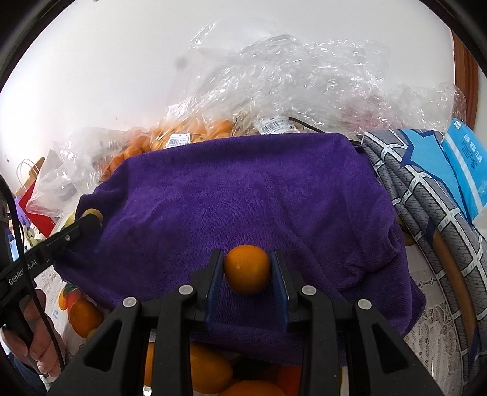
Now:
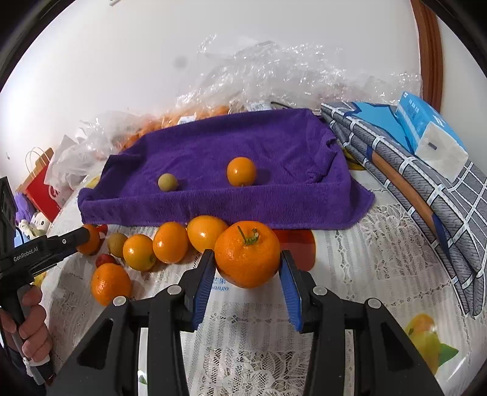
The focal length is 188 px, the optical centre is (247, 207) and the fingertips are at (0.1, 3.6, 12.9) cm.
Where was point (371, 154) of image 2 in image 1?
[433, 234]
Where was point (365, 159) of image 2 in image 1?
[420, 233]
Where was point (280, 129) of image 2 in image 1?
[304, 165]
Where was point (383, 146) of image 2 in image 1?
[453, 231]
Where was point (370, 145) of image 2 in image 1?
[435, 222]
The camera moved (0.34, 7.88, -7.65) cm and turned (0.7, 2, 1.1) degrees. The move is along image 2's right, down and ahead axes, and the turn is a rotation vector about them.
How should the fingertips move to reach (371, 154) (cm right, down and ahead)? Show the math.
Same point in image 1: (433, 234)
Lens distortion: too large to triangulate
Estimated depth: about 17.2 cm
Right of the camera: about 14.1 cm
Down from the camera: about -5.9 cm
Offset = (right, down, depth) - fingertips = (14.1, -5.9, 17.2) - (0.1, 3.6, 12.9) = (14.0, -9.5, 4.3) cm
Between the fingers? no
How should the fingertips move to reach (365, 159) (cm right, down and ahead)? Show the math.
Same point in image 1: (420, 233)
Lens distortion: too large to triangulate
Estimated depth: about 19.0 cm
Right of the camera: about 14.4 cm
Down from the camera: about -5.8 cm
Offset = (right, down, depth) - fingertips = (14.4, -5.8, 19.0) - (0.1, 3.6, 12.9) = (14.3, -9.4, 6.1) cm
Between the fingers? no
